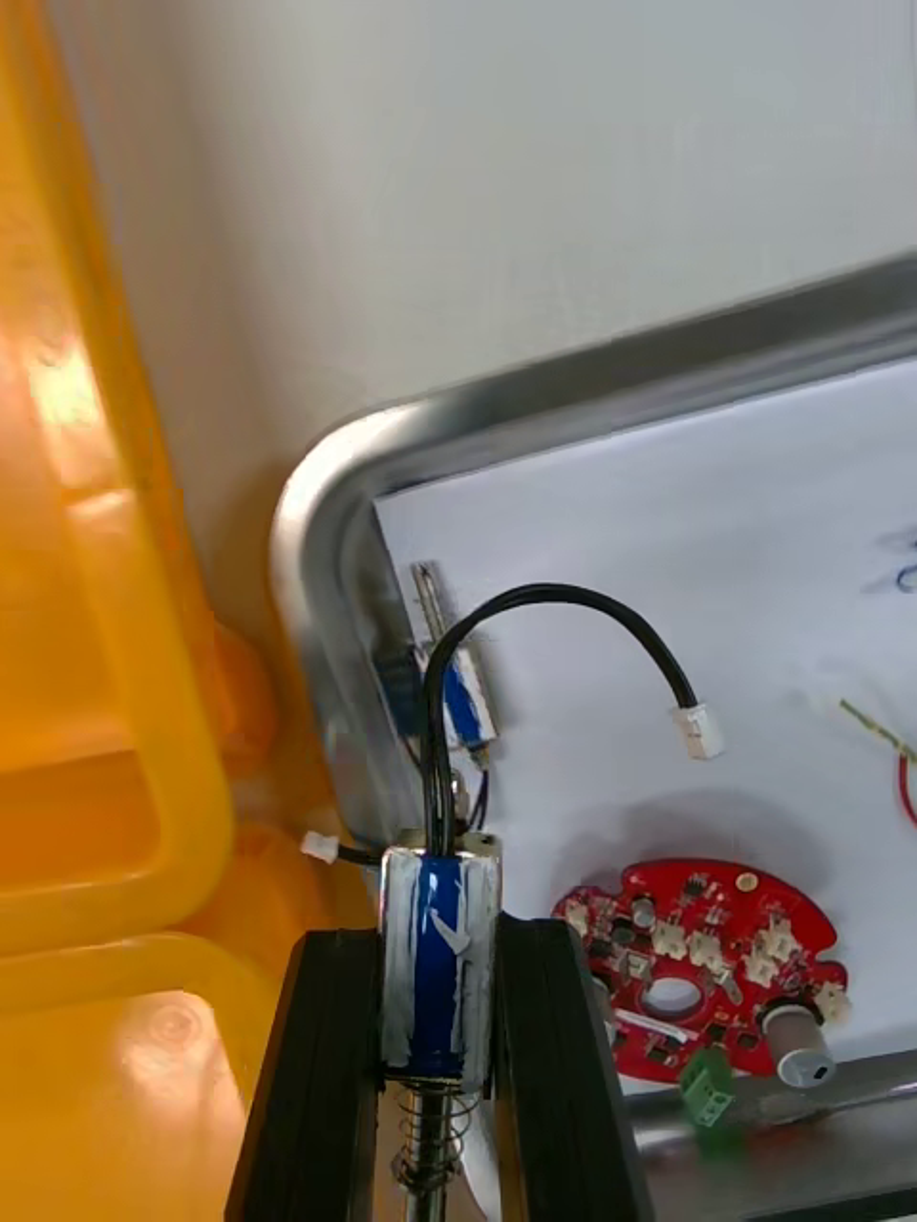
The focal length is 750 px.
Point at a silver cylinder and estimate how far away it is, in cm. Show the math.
Pixel: (801, 1054)
Edges: (773, 1055), (821, 1038)
Span in the image = √((821 − 773)² + (1055 − 1038)²) = 51 px
Physical span ≈ 1.5 cm
Depth = focal length × physical span / span in the image = 750 × 1.5 / 51 = 22.1 cm
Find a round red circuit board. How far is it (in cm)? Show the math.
Pixel: (740, 944)
Edges: (614, 1005), (826, 918)
Span in the image = √((826 − 614)² + (1005 − 918)²) = 229 px
Physical span ≈ 6.9 cm
Depth = focal length × physical span / span in the image = 750 × 6.9 / 229 = 22.6 cm
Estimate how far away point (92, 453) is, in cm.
14.2
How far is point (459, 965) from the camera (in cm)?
9.4
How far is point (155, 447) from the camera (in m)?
0.180
